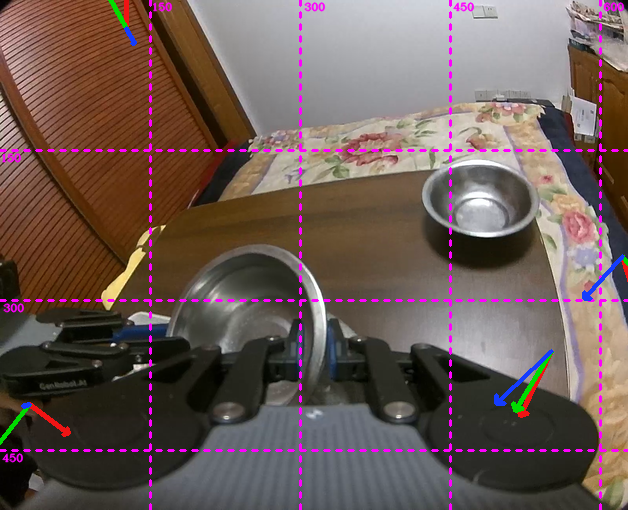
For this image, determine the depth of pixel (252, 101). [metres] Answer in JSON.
{"answer_m": 2.062}
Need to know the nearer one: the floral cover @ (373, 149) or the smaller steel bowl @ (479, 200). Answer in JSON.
{"answer": "smaller steel bowl"}
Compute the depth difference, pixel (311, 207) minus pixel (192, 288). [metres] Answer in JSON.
{"answer_m": 0.241}
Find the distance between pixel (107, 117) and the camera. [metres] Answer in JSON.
{"answer_m": 0.765}
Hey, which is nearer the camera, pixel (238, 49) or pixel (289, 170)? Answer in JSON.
{"answer": "pixel (289, 170)"}
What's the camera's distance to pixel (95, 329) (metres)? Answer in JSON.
{"answer_m": 0.188}
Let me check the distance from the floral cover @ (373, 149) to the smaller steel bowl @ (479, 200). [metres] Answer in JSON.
{"answer_m": 0.811}
